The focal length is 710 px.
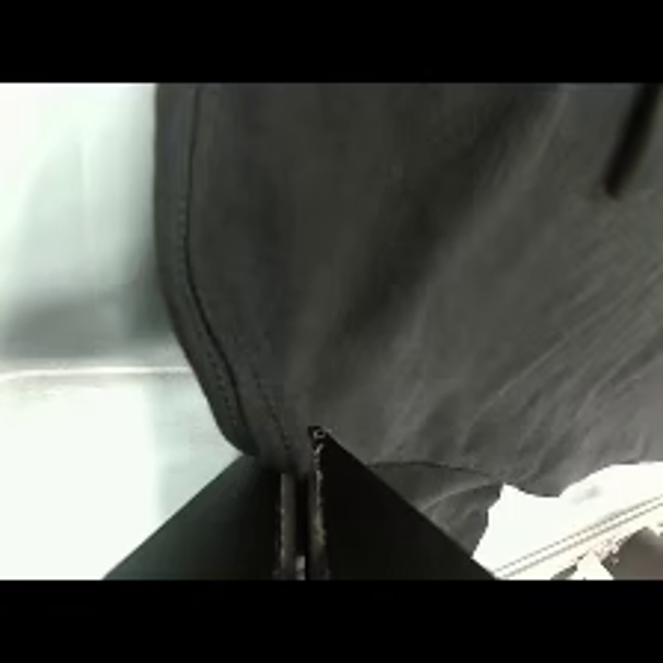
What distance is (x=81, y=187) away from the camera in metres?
0.122

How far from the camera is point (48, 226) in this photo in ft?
0.403

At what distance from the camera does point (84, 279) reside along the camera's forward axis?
133 mm

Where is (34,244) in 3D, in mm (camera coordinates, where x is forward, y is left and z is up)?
(123, 48, 17)

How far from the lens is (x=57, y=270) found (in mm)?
129

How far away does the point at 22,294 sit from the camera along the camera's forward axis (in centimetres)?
12.8

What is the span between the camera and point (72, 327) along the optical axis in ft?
0.453

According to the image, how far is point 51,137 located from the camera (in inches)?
4.48

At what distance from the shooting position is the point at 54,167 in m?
0.117

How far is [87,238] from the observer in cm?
12.8

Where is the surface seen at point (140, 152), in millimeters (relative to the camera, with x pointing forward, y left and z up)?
(124, 29, 33)

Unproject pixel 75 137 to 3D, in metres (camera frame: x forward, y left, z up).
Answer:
(0.116, 0.038, 0.034)
